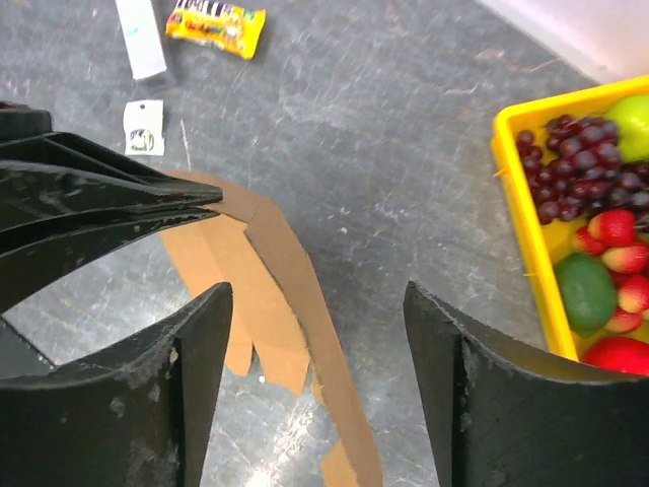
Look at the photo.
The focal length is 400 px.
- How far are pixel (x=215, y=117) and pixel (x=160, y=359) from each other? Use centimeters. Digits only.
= 47.9
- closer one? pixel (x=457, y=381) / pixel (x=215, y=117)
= pixel (x=457, y=381)
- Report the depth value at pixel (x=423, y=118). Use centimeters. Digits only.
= 50.1
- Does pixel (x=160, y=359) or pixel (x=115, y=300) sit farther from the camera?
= pixel (x=115, y=300)
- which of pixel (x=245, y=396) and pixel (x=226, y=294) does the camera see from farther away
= pixel (x=245, y=396)
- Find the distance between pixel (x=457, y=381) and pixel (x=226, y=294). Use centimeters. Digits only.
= 8.6
